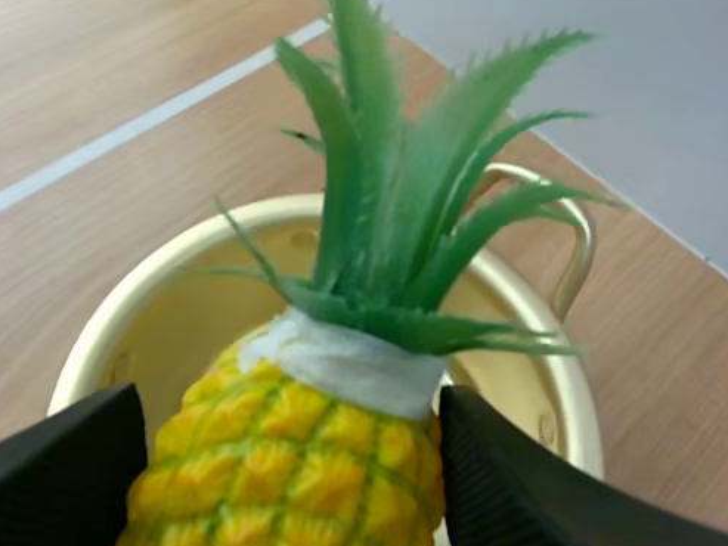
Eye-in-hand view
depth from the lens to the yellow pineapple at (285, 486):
0.085m.
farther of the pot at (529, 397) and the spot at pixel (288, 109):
The spot at pixel (288, 109).
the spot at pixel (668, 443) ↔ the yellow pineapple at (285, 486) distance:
0.213m.
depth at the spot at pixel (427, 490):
0.100m.
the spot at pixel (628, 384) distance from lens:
0.253m.
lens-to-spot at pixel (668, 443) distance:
0.241m.
